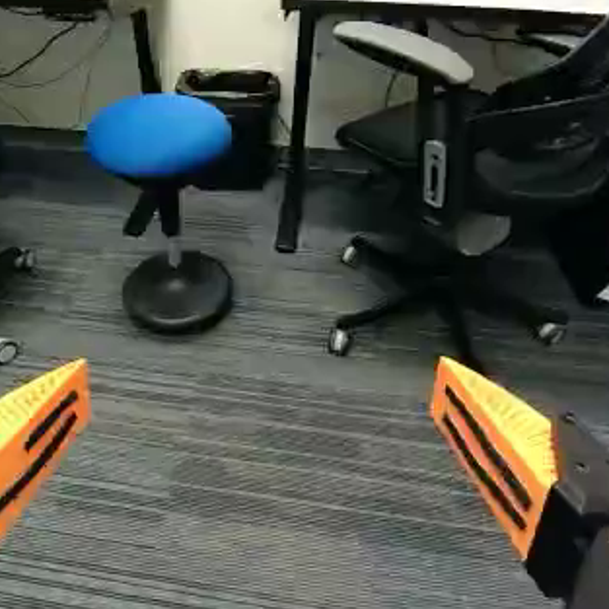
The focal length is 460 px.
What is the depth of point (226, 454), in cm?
105.2
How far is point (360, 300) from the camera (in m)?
1.431
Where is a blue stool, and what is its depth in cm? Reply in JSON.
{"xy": [156, 141], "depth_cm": 94.8}
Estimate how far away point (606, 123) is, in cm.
75.4
